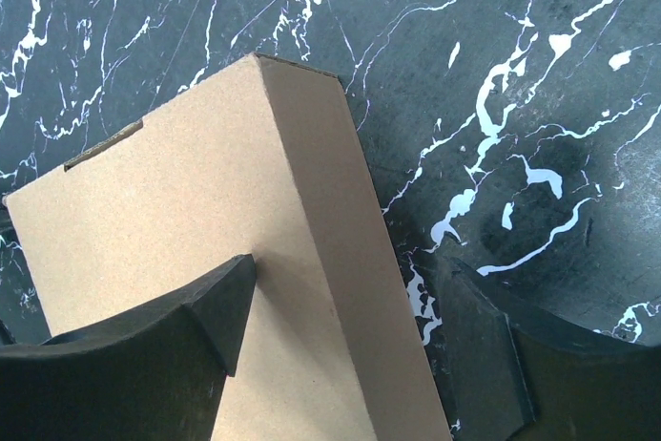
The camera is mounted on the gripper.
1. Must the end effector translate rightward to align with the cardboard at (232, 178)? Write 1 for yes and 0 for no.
0
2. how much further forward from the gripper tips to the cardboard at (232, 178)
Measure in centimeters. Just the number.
2.2
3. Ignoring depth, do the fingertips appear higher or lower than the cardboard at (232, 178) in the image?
lower
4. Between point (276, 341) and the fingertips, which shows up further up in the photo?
the fingertips
